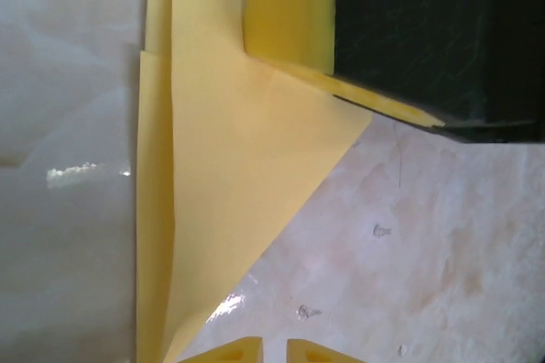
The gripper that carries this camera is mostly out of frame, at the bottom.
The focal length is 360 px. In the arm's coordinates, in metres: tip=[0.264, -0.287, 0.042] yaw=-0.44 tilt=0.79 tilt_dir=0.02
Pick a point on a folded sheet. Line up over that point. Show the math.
Folded sheet: at (224, 183)
Where the gripper would land: (216, 321)
Offset right in the image ≈ 0.003 m
Offset up in the image ≈ 0.043 m
Image right, in the arm's axes = (cos(yaw), sin(yaw)) = (cos(-0.44), sin(-0.44)) = (0.905, -0.426)
Image up, in the arm's axes = (-sin(yaw), cos(yaw)) = (0.426, 0.905)
Move = offset right * image right + offset up * image up = 0.003 * (0.905, -0.426) + 0.043 * (0.426, 0.905) = (0.021, 0.038) m
New position = tip + move = (0.264, -0.287) + (0.021, 0.038) = (0.285, -0.249) m
Length of the move = sqrt(0.021^2 + 0.038^2) = 0.043 m
Lined up already (within 0.02 m)? 0.043 >= 0.02, so no
